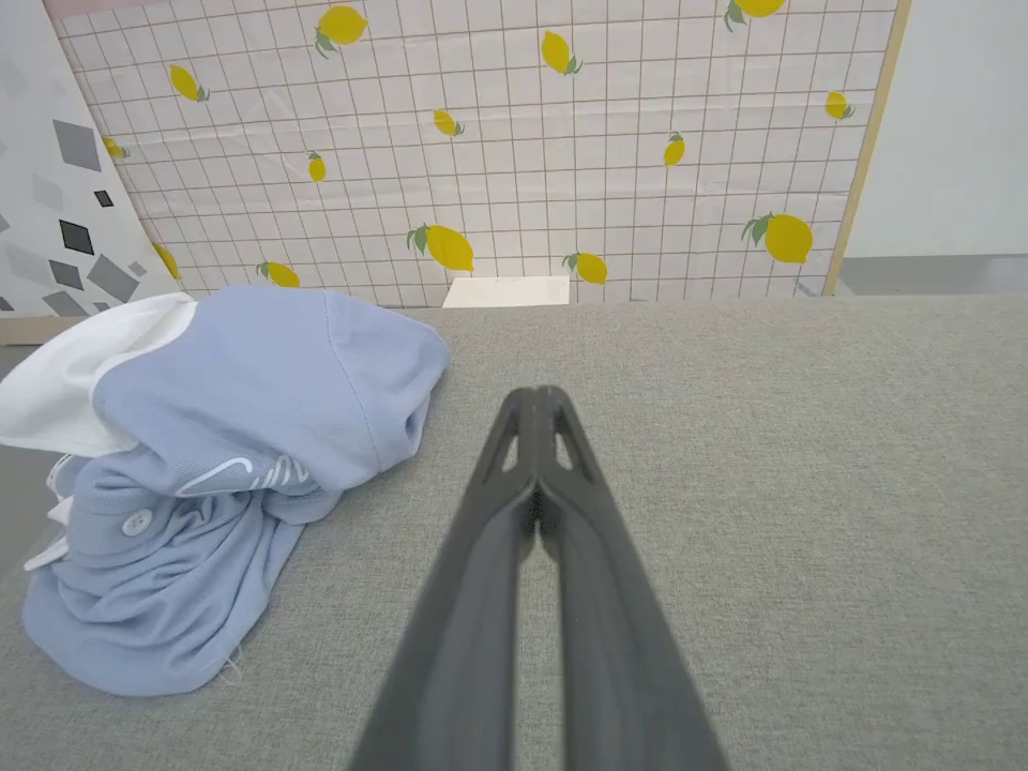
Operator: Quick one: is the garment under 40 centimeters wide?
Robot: yes
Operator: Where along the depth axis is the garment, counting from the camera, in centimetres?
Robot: 21.6 centimeters
